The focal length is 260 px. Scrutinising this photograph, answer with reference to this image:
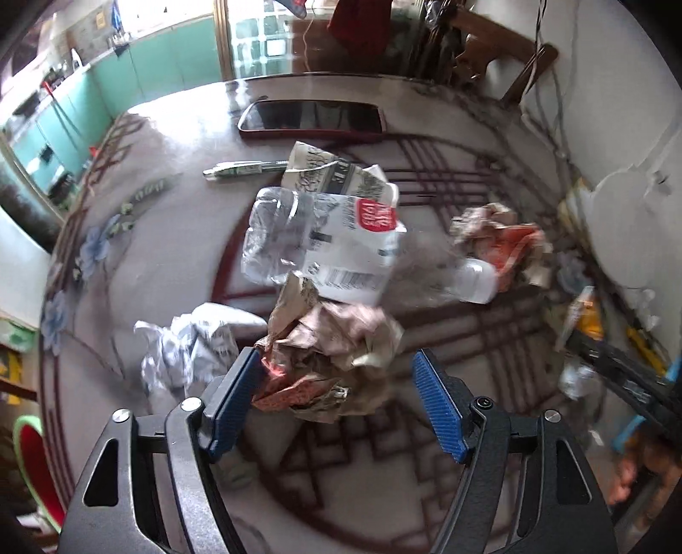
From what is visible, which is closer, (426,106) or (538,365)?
(538,365)

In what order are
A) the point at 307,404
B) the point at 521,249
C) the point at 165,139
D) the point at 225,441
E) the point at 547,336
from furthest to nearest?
the point at 165,139 > the point at 547,336 > the point at 521,249 > the point at 307,404 > the point at 225,441

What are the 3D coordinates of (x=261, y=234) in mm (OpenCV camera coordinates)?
(-44, -27, 147)

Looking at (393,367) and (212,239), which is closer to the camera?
(393,367)

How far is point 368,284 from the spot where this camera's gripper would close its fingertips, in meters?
0.039

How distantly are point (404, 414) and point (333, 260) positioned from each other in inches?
4.36

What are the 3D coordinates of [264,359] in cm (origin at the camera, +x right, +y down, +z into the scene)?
(-3.4, 3.7, 11.6)

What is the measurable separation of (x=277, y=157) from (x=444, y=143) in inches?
8.18

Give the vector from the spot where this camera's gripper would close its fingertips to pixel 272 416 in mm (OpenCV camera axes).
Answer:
(-40, 52, 15)

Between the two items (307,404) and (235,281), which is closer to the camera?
(307,404)

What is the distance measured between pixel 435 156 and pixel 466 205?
0.249 ft

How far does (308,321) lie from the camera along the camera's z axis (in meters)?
0.118

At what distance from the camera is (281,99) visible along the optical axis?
293 mm

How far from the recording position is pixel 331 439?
0.143 m

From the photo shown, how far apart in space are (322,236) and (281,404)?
0.091 m

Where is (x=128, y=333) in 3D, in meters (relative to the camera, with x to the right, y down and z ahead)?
(-0.163, 0.042, 0.154)

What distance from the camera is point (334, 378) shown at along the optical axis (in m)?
0.118

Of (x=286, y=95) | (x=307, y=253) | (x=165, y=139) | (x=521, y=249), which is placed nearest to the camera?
(x=307, y=253)

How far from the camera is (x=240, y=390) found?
3.39 inches

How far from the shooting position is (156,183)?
0.712 feet

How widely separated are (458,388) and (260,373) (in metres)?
0.082

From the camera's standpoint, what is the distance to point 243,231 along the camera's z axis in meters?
0.199

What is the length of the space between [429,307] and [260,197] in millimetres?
140

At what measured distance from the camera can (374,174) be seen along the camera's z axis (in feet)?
0.607

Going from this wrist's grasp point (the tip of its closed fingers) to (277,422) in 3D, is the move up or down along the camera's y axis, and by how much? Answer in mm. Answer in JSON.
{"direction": "down", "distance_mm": 55}

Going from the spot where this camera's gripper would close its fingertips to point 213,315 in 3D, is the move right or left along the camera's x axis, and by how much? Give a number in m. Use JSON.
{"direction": "left", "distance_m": 0.064}

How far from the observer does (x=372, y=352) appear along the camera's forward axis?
0.404ft
